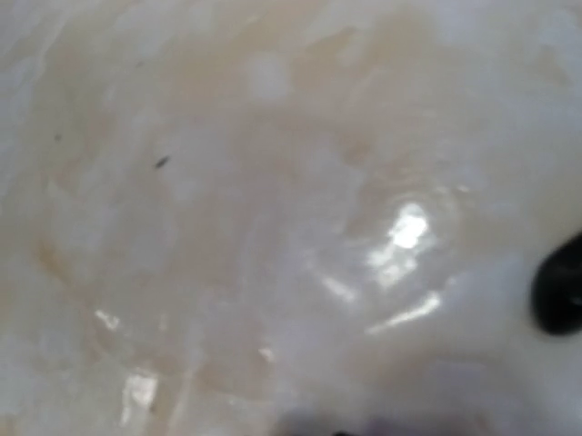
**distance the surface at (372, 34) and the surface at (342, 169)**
about 39 millimetres

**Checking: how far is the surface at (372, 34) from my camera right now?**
about 117 millimetres

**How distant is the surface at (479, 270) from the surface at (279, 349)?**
about 49 millimetres

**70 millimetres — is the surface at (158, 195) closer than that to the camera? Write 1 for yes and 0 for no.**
0

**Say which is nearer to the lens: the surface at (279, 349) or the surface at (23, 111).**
the surface at (279, 349)

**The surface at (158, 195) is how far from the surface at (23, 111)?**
about 74 millimetres

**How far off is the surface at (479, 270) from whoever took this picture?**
about 96 millimetres

